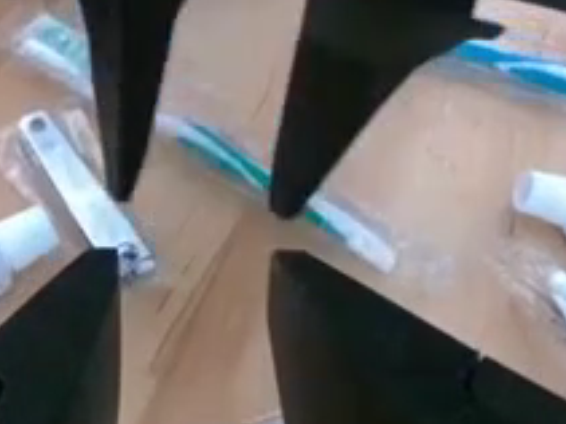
The z-distance from the camera to the surface at 521,368 is 0.306 meters.
The distance from the camera to the surface at 170,293 comes out to 0.293 meters.
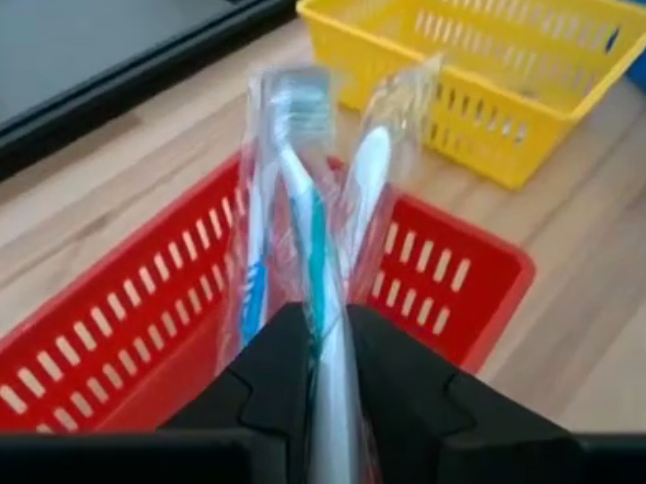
The z-distance from the camera to the surface at 184,237 is 0.193 meters.
The distance from the camera to the surface at 331,337 comes out to 0.093 meters.
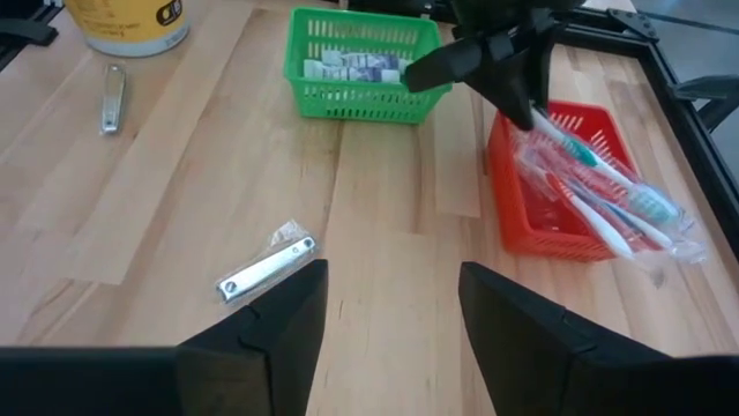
The z-distance from the camera to the surface at 47,31 is 0.384 meters.
The distance from the camera to the surface at 323,198 comes out to 0.328 meters.
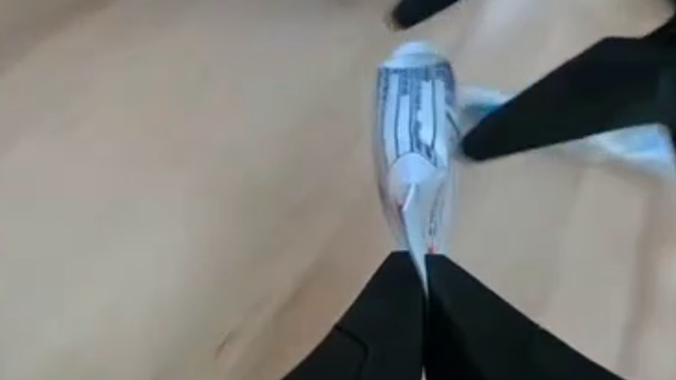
The z-distance from the camera to the surface at 526,95 is 0.167 meters.
The distance from the camera to the surface at 465,297 comes out to 0.084 meters.
